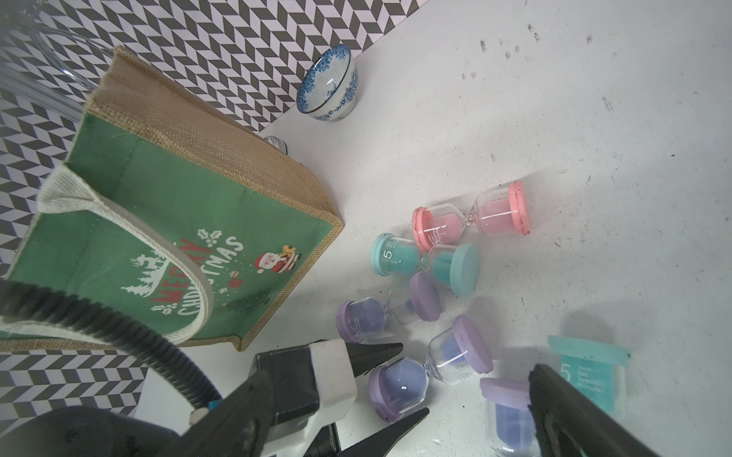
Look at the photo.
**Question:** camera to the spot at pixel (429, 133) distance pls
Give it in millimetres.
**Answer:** Looks like 328 mm.

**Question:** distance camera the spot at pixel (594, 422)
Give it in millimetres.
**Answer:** About 63 mm.

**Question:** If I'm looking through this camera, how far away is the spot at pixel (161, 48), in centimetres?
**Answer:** Roughly 49.1 cm from the viewpoint.

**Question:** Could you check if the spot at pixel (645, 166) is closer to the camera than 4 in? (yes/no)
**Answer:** No

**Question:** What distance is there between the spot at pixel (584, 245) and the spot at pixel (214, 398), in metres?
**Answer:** Best guess: 0.263 m.

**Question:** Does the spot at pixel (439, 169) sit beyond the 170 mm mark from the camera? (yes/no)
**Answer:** Yes

